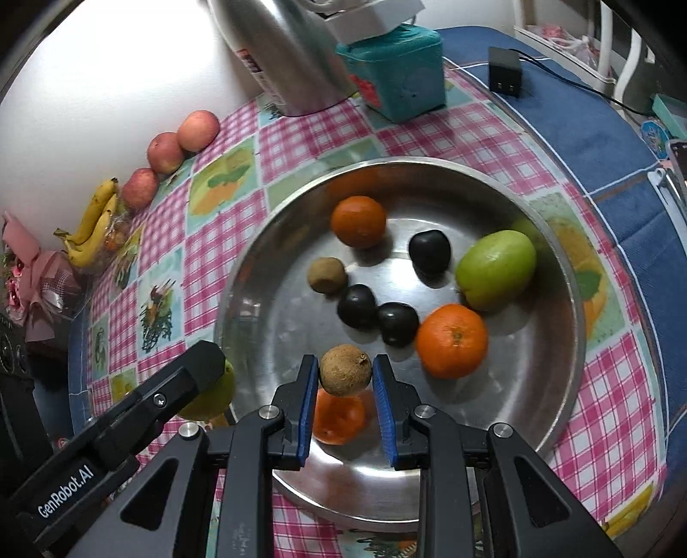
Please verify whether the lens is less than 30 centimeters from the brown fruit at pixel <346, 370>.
Yes

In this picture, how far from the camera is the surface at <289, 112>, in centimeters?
I'd say 26.9 centimeters.

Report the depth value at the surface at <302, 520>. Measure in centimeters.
It's 14.0 centimeters away.

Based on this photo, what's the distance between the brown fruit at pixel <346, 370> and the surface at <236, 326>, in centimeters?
Approximately 10.3 centimeters.

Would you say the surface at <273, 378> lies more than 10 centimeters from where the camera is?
Yes

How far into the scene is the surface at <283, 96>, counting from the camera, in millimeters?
243 millimeters.

